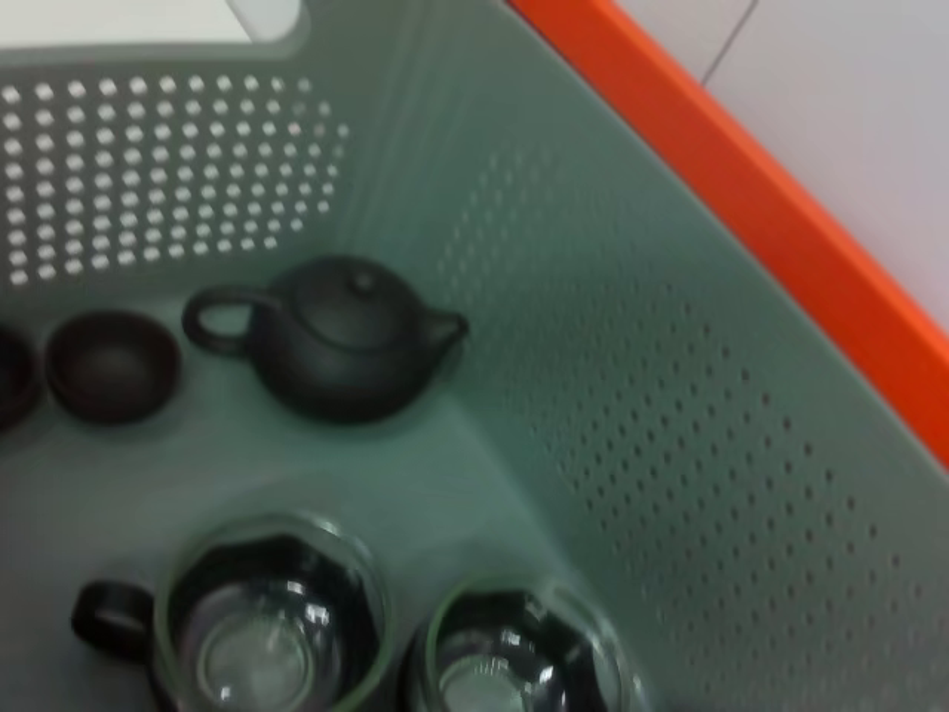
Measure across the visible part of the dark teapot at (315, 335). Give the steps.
True span: about 6.7 cm
Opposite edges: (279, 394), (363, 260)
Span in pixels = sqrt((363 - 279)^2 + (394 - 260)^2) = 158 px
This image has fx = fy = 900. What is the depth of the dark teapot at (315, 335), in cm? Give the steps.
Depth = focal length * true span / span in pixels = 900 * 6.7 / 158 = 38.2 cm
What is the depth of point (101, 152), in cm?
31.7
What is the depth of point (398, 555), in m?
0.365
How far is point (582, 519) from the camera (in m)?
0.380
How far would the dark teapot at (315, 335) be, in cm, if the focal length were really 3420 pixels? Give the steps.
Depth = focal length * true span / span in pixels = 3420 * 6.7 / 158 = 145.0 cm
